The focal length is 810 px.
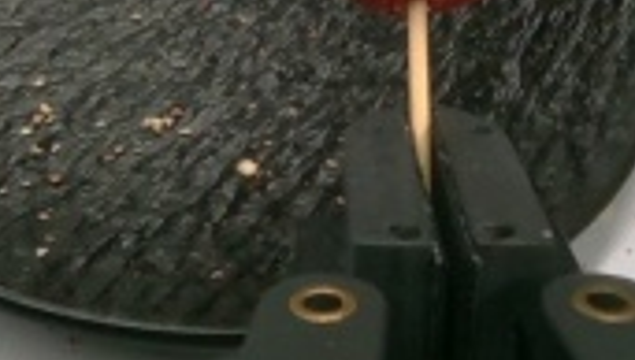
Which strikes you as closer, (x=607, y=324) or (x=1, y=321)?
(x=607, y=324)

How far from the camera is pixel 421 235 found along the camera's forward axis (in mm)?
80

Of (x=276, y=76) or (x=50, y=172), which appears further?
(x=276, y=76)

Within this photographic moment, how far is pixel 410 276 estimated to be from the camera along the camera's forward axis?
79 millimetres

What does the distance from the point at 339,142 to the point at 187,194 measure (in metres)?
0.04

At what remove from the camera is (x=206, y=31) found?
19.5cm

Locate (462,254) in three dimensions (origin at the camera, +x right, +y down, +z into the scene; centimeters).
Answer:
(1.4, 0.7, 8.0)

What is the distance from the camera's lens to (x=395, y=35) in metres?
0.20

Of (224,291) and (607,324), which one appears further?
(224,291)

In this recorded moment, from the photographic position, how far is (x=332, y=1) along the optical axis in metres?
0.21

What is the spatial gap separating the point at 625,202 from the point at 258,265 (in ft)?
0.31

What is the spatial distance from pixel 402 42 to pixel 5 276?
0.11 meters

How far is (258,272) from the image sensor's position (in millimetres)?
145

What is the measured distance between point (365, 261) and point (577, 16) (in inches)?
5.73

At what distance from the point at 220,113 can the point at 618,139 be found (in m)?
0.09

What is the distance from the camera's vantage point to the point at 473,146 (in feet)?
0.31

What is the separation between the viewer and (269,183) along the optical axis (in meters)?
0.17

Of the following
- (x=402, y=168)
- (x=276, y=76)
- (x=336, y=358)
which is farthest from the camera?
(x=276, y=76)

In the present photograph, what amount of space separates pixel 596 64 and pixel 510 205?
0.394 ft

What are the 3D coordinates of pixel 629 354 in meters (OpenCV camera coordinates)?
(0.025, 0.014, 0.064)

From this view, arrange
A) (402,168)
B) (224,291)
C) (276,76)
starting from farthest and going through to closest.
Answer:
(276,76) → (224,291) → (402,168)

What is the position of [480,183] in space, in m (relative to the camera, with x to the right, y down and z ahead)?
(0.018, 0.000, 0.087)

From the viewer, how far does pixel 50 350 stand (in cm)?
15.1
